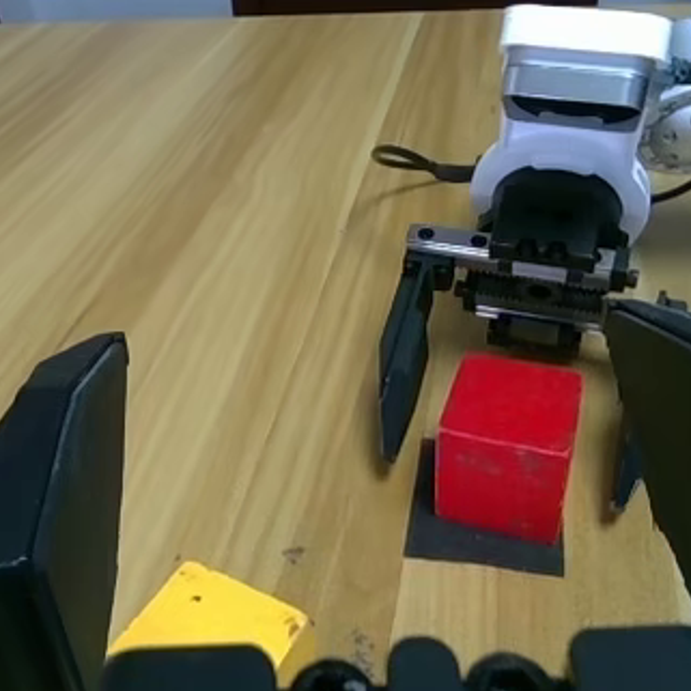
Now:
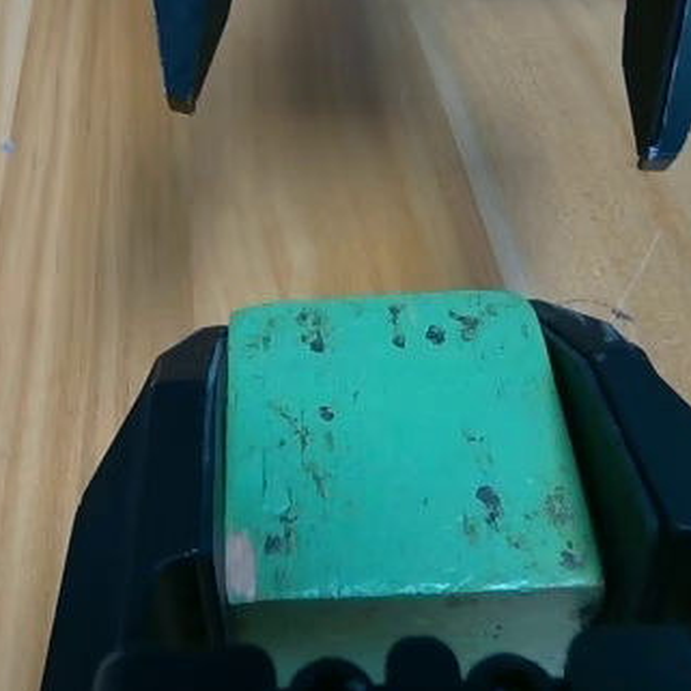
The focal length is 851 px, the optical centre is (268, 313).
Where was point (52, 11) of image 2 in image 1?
[381, 166]
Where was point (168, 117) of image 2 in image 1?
hidden
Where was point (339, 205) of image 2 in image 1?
hidden
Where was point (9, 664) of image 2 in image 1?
[310, 450]
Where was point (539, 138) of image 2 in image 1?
[688, 274]
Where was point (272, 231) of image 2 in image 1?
hidden
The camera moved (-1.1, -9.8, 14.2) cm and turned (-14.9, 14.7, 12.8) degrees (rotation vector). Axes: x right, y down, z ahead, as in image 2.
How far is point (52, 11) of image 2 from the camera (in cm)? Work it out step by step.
Match in image 1: (381, 166)
Lens distortion: small
Without the rotation = (381, 166) rotated by (14.9, -14.7, -12.8) degrees = (97, -77)
Parallax in y = -77 - 11 = -88 px
Pixels from centre = -77 - 313 = -390 px
Depth = (focal length × move down - pixels from centre × move ahead) / parallax = (851 × (-9.8) - (-390) × 14.2) / (-88) = (-8339.8 - (-5538)) / (-88) = -2801.8 / (-88) = 31.8 cm
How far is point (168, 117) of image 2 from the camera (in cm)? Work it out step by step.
Match in image 1: hidden, so can't triangulate
Depth by eye ≈ 27.6 cm
